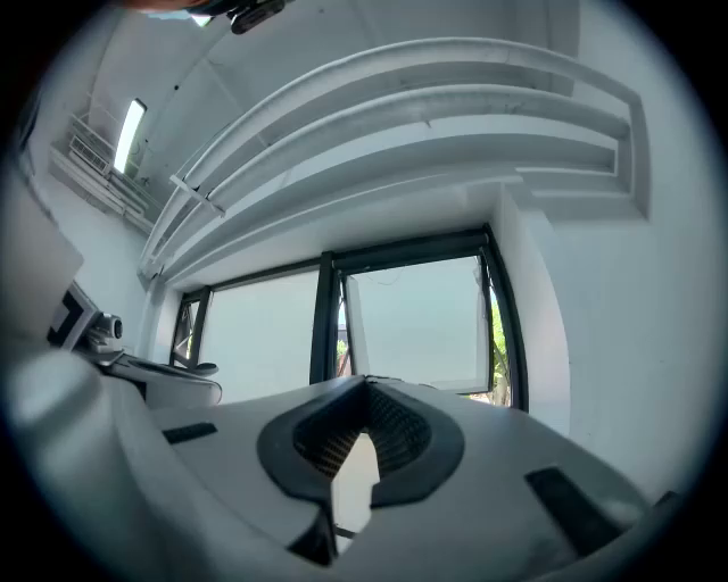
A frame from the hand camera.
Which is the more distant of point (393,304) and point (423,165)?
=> point (393,304)
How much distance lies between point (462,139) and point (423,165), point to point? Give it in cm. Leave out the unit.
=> 20.7
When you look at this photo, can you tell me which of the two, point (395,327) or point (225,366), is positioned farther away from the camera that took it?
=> point (225,366)
